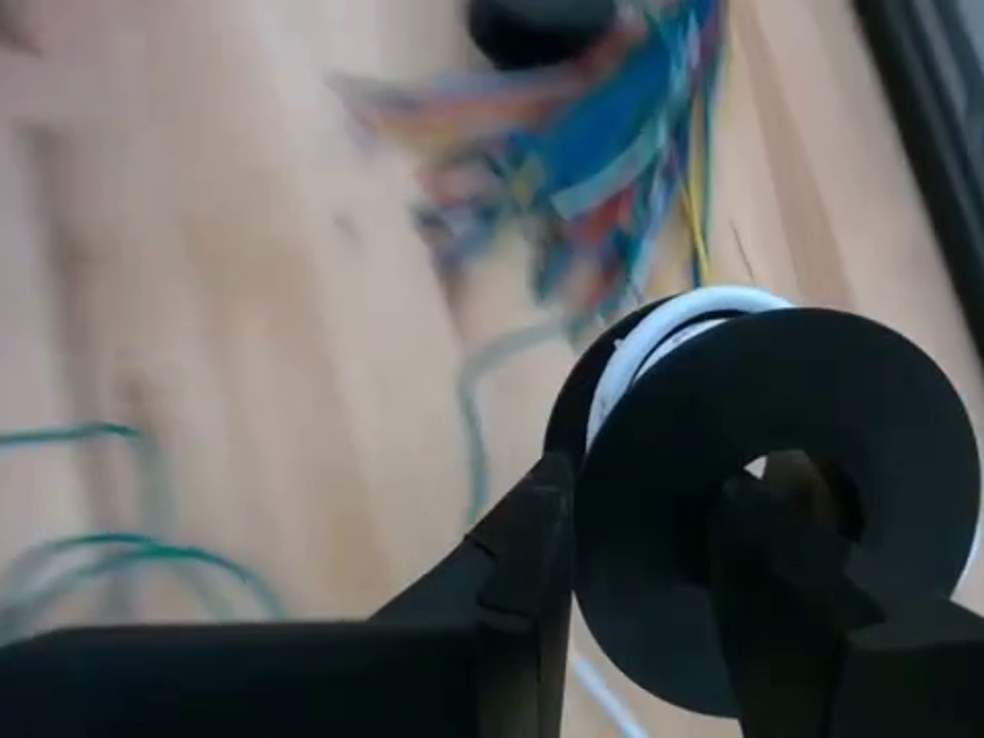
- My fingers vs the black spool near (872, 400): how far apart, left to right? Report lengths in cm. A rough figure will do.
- Something like 3 centimetres to the right.
